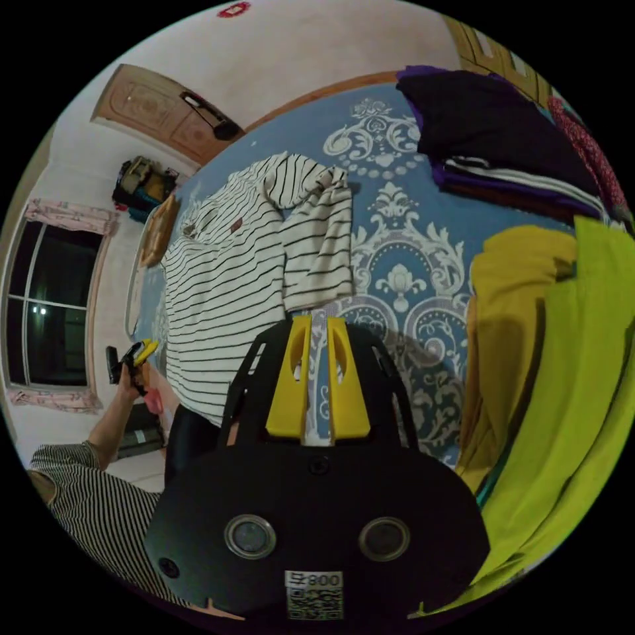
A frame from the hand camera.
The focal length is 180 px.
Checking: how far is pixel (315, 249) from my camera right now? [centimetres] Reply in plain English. The camera is separated from pixel (315, 249) by 33.6cm.
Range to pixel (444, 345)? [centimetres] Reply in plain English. From where the picture was taken, pixel (444, 345) is about 23.0cm away.
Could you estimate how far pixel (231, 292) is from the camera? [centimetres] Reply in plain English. Seen from the camera, pixel (231, 292) lies at a depth of 45.2cm.
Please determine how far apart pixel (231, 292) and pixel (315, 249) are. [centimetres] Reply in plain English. Measured in 3D, the distance from pixel (231, 292) to pixel (315, 249) is 26.0cm.
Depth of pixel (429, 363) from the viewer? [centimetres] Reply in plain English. In camera coordinates, pixel (429, 363) has a depth of 23.8cm.
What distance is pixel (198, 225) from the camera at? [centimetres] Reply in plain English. The estimated depth of pixel (198, 225) from the camera is 60.5cm.
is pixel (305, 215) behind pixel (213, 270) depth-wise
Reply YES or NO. NO
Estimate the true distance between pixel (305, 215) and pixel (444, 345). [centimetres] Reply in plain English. Measured point to point, pixel (305, 215) and pixel (444, 345) are 34.1cm apart.
